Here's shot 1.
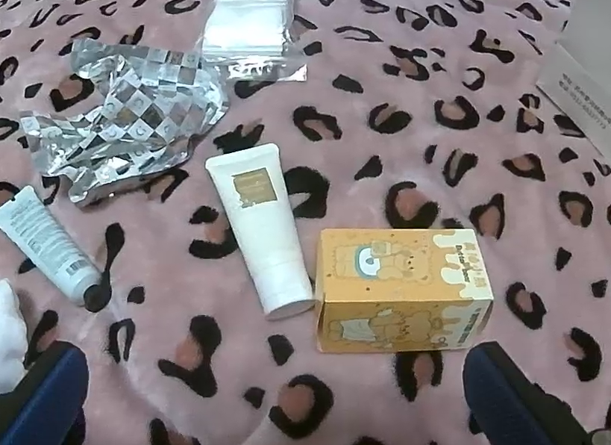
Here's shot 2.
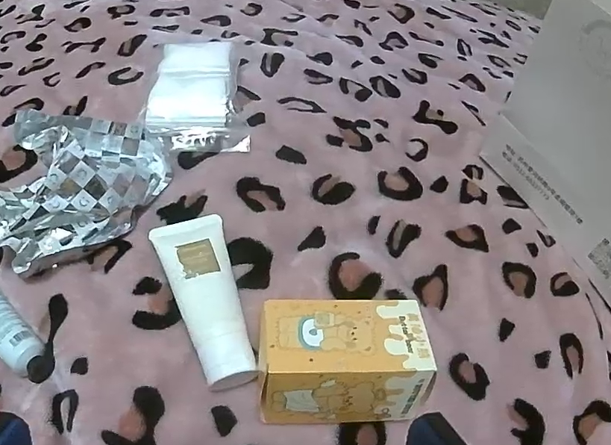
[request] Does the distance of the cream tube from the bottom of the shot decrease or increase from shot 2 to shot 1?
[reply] increase
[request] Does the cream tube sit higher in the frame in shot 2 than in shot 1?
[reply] no
